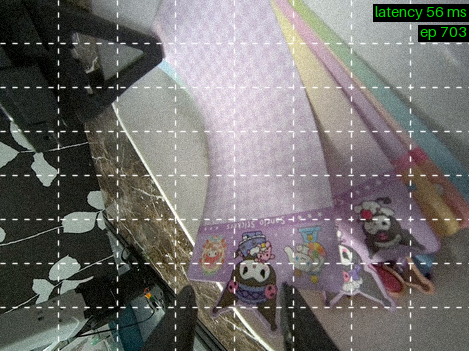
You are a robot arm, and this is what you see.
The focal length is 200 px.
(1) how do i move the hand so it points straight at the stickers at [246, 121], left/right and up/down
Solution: Right: 0.007 meters, then up: 0.058 meters
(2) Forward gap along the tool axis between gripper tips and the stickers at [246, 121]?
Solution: About 0.091 meters
